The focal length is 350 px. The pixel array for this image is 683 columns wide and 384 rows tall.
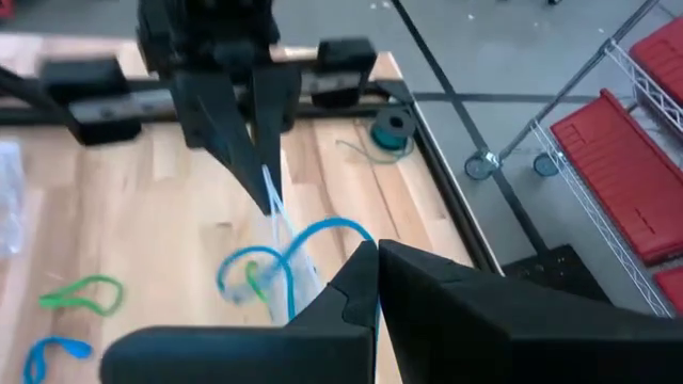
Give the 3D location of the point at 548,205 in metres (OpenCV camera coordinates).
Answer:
(0.960, 0.053, 1.615)

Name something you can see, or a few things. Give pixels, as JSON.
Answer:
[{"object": "blue rubber band", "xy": [332, 223]}]

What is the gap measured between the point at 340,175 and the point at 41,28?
1.716 metres

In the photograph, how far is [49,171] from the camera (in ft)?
1.356

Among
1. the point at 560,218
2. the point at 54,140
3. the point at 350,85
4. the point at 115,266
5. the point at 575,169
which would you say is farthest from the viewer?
the point at 560,218

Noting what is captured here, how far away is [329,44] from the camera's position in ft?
0.720

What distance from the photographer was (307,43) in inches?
74.37

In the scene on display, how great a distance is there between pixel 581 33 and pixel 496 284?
363.8 cm

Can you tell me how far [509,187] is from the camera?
1624mm

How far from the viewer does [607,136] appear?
44.61 inches

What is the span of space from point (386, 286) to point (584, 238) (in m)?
1.827

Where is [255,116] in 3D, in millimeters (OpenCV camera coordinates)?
(-50, -44, 196)

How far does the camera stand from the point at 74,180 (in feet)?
1.358

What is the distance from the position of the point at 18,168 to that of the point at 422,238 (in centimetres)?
51.2

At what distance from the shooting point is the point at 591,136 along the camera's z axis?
1.167m

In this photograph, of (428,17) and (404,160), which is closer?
(404,160)

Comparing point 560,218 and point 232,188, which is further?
point 560,218

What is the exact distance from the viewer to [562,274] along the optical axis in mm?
703
